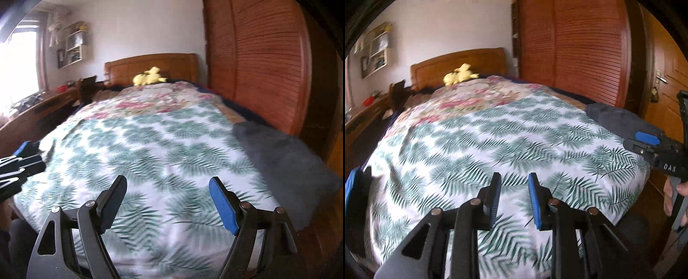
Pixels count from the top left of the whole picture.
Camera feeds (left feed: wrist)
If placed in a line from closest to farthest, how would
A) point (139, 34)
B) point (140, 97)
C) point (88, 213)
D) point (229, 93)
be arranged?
point (88, 213) → point (229, 93) → point (140, 97) → point (139, 34)

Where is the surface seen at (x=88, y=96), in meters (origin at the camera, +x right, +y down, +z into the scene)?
(-1.033, -0.594, 1.412)

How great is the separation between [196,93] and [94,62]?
1911 mm

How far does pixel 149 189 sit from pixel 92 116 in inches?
34.31

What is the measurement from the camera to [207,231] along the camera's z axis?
197 millimetres

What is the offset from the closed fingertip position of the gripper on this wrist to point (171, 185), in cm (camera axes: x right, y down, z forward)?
(0.9, 7.3, 19.2)

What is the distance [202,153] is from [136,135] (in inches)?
11.75

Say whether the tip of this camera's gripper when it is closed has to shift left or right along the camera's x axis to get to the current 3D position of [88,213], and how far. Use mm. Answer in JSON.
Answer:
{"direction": "left", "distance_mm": 50}

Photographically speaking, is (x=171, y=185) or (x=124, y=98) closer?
(x=171, y=185)

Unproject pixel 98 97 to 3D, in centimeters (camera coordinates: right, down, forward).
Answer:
(-89.4, -57.3, 147.1)

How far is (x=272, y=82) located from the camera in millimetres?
501

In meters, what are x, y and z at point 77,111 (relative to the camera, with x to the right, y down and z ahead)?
(-0.949, -0.325, 1.127)

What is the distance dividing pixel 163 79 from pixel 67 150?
150.9 centimetres

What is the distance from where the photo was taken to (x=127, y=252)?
0.553 ft

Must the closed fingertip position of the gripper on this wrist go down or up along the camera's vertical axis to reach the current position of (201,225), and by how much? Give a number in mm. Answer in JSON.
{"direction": "down", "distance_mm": 123}

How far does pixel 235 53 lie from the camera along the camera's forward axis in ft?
2.642

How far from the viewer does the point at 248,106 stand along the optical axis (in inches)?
31.74

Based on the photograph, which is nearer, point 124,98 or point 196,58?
point 124,98

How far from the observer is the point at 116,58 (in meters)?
1.728

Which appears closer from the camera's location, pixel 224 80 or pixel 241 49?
pixel 241 49

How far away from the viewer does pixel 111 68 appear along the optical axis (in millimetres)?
1747

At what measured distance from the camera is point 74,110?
4.833 ft

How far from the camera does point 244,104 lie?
2.807ft

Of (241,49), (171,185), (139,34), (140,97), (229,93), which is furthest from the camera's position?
(139,34)

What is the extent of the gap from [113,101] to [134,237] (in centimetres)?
135.0

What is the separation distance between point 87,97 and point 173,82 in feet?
3.870

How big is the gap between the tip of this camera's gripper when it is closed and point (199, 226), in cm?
15.9
